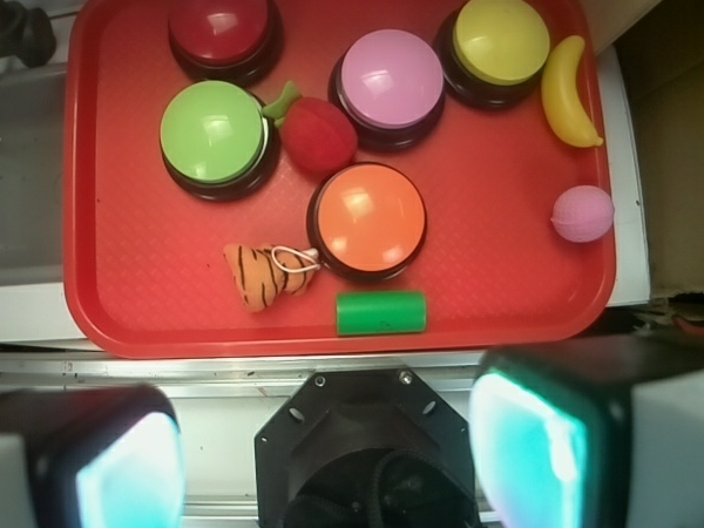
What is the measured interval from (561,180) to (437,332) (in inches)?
6.36

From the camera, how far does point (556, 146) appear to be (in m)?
0.315

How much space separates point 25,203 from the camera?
11.11 inches

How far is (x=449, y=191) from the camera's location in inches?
11.94

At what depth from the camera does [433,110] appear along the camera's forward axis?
27.8 centimetres

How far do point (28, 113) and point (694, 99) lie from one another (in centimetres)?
53.2

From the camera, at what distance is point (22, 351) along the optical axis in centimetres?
27.1

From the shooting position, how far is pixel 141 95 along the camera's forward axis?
286 millimetres

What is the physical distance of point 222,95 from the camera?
259 millimetres

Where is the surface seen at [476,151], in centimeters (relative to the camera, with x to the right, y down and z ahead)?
(9.8, -8.8, 30.8)

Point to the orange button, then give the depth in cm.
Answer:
(370, 217), 26.0 cm

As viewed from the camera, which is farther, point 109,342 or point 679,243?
point 679,243

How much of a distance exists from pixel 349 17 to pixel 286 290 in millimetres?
224

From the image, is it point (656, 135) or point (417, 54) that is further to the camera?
point (656, 135)

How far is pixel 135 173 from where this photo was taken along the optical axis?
0.925 ft

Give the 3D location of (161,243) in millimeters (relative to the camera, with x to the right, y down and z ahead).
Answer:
(-142, -16, 280)

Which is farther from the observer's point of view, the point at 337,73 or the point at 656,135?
the point at 656,135

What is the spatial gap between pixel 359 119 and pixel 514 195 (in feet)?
0.447

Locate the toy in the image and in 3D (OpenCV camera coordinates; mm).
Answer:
(265,275), at (-55, 7, 247)
